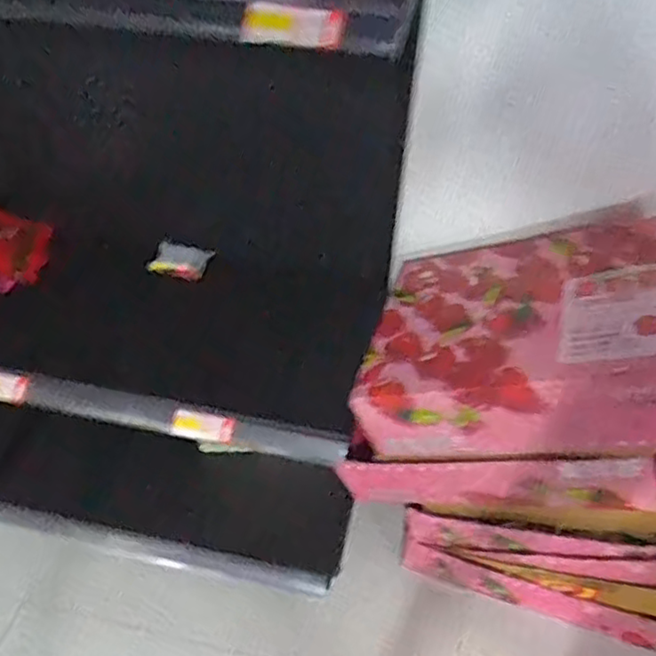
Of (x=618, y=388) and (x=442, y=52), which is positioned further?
(x=442, y=52)

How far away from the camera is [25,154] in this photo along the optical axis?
1.159 metres

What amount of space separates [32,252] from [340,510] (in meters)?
0.856

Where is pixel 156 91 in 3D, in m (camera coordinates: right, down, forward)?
(-0.276, -0.382, 1.052)

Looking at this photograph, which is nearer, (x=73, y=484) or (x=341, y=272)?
(x=341, y=272)

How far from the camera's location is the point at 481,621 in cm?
123.7

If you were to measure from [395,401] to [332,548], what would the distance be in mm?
715

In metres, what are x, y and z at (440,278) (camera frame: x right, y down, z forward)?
(0.185, -0.081, 1.072)

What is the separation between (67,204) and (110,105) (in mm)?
229

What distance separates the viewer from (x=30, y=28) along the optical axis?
1006 millimetres

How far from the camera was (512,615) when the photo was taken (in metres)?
1.234

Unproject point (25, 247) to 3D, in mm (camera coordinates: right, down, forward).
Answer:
(-563, -150, 1214)

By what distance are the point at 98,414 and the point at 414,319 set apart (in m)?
0.518

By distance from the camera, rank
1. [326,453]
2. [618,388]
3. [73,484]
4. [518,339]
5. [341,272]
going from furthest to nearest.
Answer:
[73,484], [341,272], [326,453], [518,339], [618,388]

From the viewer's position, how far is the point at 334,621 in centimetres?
127.3

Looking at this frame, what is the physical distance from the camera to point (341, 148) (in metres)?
1.067

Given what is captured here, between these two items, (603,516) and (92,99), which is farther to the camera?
(92,99)

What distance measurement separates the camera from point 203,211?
3.960 feet

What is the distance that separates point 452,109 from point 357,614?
0.946m

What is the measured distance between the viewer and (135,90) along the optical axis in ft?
3.485

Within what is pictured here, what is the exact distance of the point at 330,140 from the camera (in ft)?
3.485

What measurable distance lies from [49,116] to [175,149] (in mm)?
217

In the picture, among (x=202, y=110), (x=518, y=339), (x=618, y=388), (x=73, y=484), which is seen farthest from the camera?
(x=73, y=484)
